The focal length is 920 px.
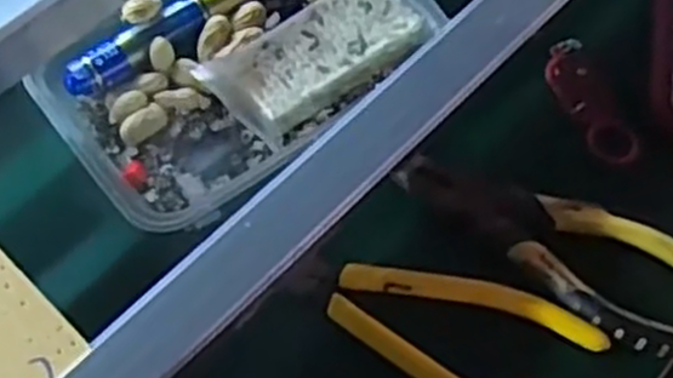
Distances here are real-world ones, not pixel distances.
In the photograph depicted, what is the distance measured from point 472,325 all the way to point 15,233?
7.47 inches

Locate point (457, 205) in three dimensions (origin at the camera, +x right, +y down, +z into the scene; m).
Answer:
(0.051, 0.007, 0.392)

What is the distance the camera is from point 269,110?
1.285 ft

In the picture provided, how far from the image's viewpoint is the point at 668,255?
1.284 ft

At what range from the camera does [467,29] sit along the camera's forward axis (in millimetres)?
370

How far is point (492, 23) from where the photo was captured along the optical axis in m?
0.374

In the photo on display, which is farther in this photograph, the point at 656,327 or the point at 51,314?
the point at 656,327

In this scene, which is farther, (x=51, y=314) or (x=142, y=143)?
(x=142, y=143)

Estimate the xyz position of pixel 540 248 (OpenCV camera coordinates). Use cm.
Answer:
(8.3, 2.5, 38.4)

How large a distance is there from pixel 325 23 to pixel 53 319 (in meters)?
0.184

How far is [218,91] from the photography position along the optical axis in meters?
0.400

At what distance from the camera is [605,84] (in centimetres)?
43.9

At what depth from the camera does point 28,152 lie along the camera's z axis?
428 millimetres

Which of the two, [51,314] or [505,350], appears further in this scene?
[505,350]

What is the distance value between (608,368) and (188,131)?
203 millimetres

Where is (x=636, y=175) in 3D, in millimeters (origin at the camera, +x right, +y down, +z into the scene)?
(134, -6, 423)

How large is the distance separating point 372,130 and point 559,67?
5.50 inches

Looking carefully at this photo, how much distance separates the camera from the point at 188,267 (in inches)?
12.12

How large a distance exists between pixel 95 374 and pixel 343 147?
121 mm

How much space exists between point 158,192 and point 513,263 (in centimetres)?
15.3

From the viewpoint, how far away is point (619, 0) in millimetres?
466
